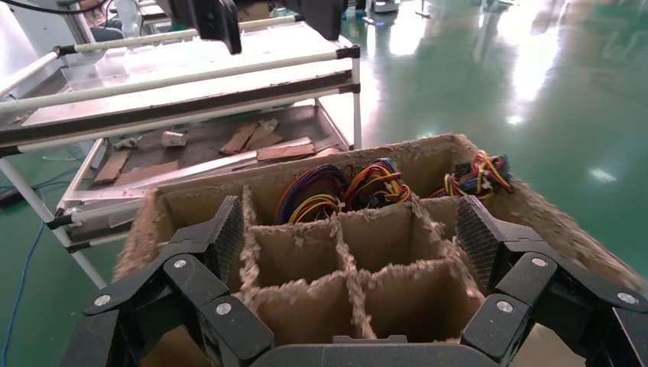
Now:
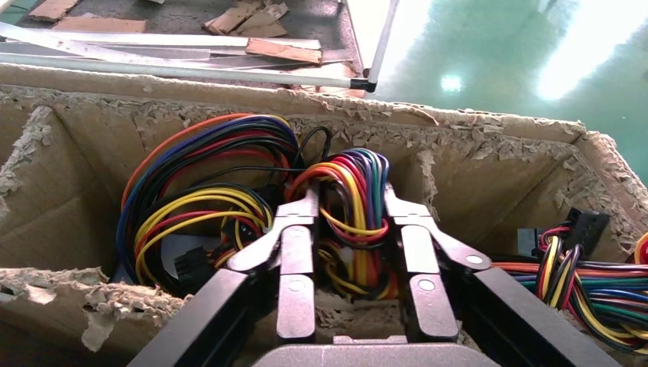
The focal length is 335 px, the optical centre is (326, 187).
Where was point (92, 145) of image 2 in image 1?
[258, 198]
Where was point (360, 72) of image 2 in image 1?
[346, 149]
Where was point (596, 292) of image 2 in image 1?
[464, 185]
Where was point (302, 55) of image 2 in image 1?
[299, 150]
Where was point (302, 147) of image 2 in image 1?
[343, 173]
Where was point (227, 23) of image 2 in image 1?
[236, 144]
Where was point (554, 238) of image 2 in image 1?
[448, 175]
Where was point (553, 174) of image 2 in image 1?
[451, 156]
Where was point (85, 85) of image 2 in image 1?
[257, 173]
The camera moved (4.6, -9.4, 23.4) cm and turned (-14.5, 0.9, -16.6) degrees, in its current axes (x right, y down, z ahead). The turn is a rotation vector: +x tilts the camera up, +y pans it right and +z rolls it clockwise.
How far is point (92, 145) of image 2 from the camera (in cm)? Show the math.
In image 1: (258, 198)
Lens distortion: small
Corrected for the turn = (258, 198) rotated by (14.5, -0.9, 16.6) degrees = (263, 91)
Parallax in x = 263 − 92 = 171 px
Pixels from centre = 263 − 326 = -63 px
Depth = (focal length × move right − pixels from centre × move ahead) ÷ parallax = (335 × 4.6 − (-63) × 23.4) ÷ 171 = (1541 − (-1474.2)) ÷ 171 = 3015.2 ÷ 171 = 17.6 cm
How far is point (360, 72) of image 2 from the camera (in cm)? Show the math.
In image 1: (346, 149)
Lens distortion: small
Corrected for the turn = (346, 149) rotated by (14.5, -0.9, 16.6) degrees = (365, 67)
Parallax in x = 365 − 360 = 5 px, too small to triangulate
Depth by eye ≈ 110.6 cm
